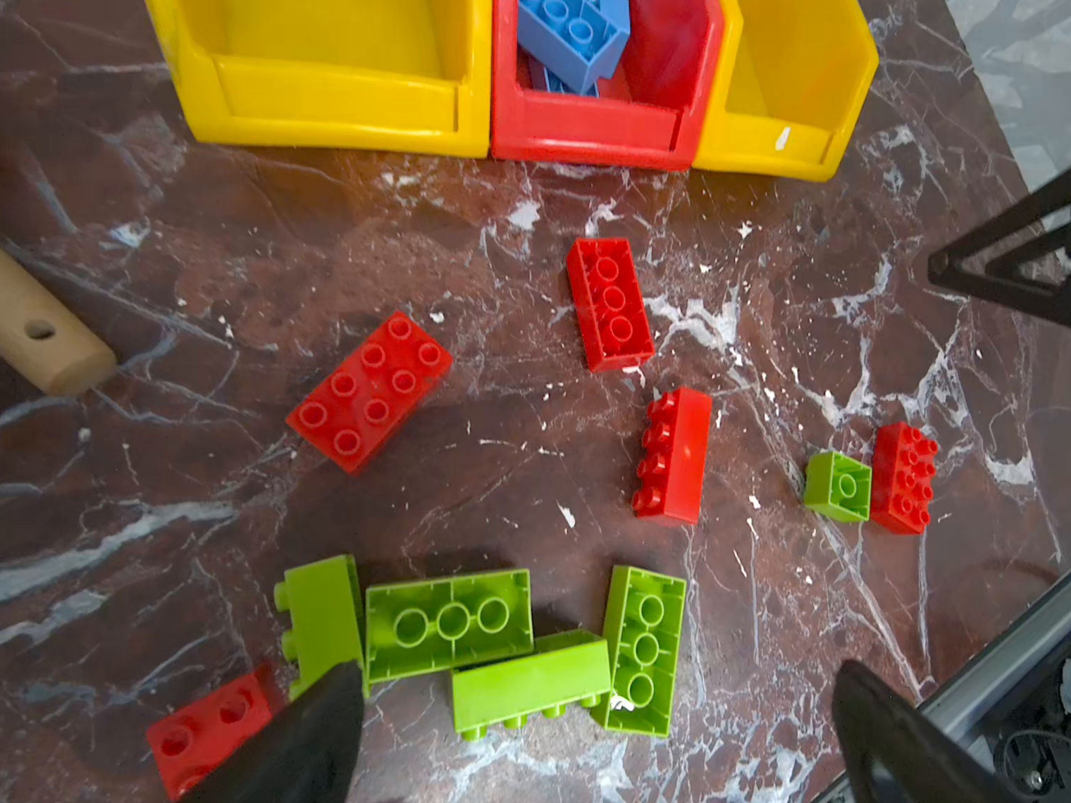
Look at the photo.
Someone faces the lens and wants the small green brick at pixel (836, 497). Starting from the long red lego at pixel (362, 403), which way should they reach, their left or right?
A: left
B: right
A
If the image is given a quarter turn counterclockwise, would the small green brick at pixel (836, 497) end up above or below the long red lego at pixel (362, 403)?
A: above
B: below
A
